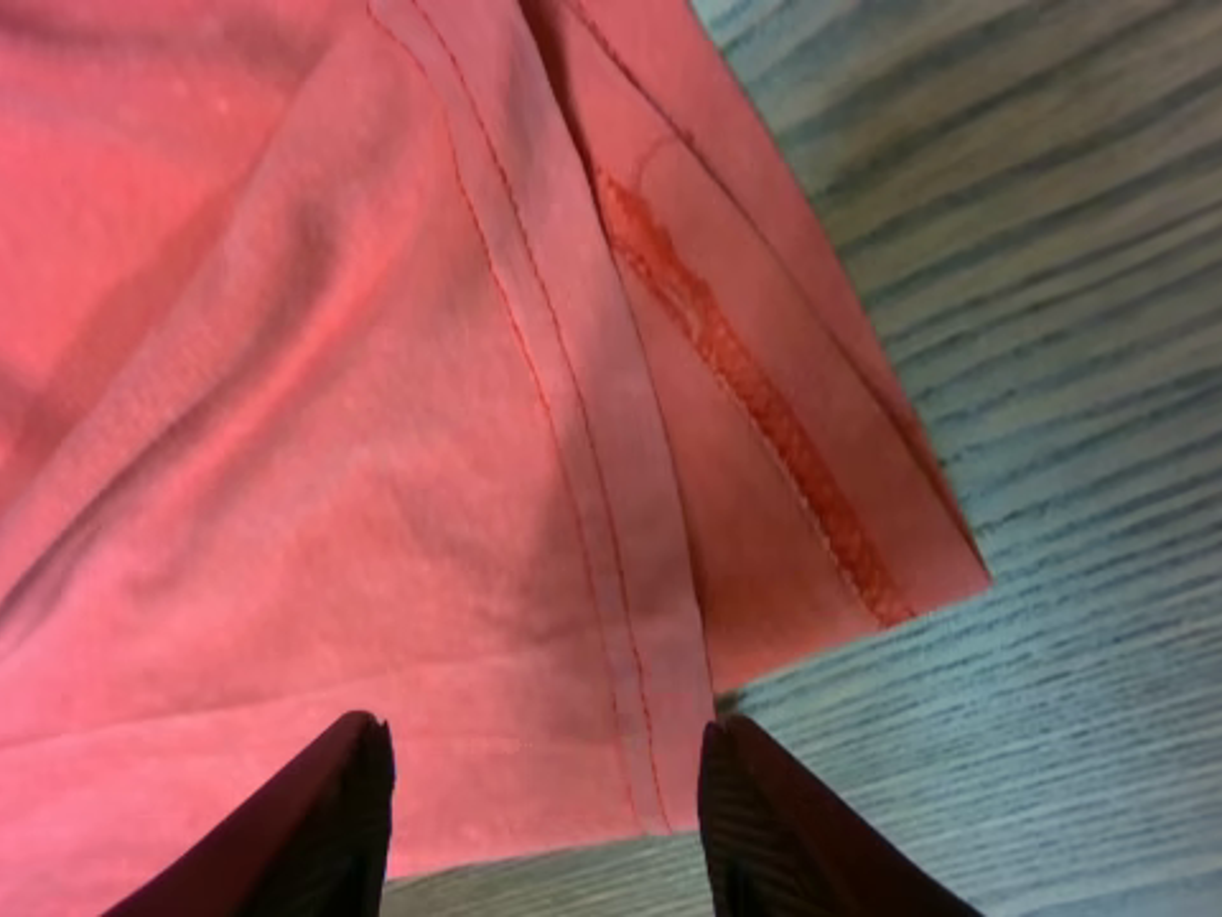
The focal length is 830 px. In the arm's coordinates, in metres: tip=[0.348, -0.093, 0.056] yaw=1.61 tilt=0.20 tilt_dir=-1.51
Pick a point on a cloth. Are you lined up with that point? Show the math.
Cloth: pixel (314, 380)
Going straight down, the gripper lands at: (611, 505)
Offset right in the image ≈ -0.056 m
Offset up in the image ≈ 0.019 m
Image right, in the arm's axes = (cos(yaw), sin(yaw)) = (cos(1.61), sin(1.61)) = (-0.039, 0.999)
Image up, in the arm's axes = (-sin(yaw), cos(yaw)) = (-0.999, -0.039)
Move = offset right × image right + offset up × image up = -0.056 × (-0.039, 0.999) + 0.019 × (-0.999, -0.039) = (-0.017, -0.057) m
Goal = tip + move = (0.348, -0.093) + (-0.017, -0.057) = (0.331, -0.150) m
Distance to move = √((-0.017)² + (-0.057)²) = 0.059 m
Lined up (within 0.02 m)? 0.059 ≥ 0.02, so no
